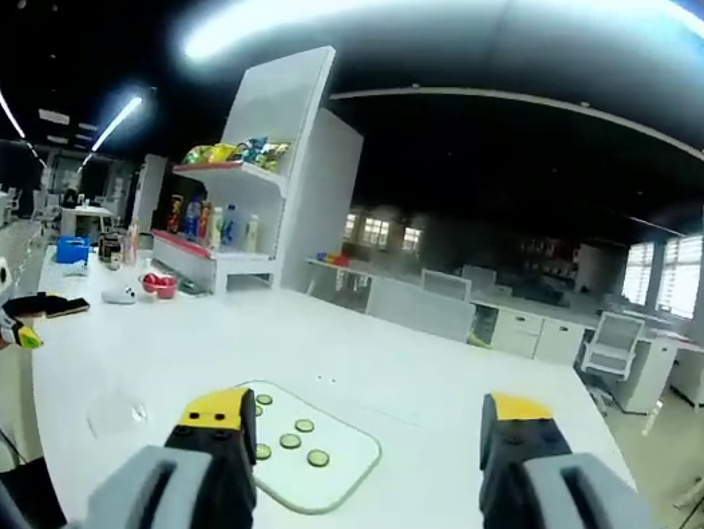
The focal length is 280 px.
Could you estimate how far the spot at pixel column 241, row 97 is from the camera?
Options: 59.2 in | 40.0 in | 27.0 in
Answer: 59.2 in
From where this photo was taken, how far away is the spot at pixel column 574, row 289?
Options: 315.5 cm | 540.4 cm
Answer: 315.5 cm
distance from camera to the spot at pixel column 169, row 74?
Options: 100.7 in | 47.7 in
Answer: 100.7 in
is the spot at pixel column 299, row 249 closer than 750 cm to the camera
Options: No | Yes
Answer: Yes
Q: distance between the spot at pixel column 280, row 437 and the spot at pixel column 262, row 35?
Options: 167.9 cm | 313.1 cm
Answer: 313.1 cm
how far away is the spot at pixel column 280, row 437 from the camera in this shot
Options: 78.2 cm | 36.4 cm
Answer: 36.4 cm
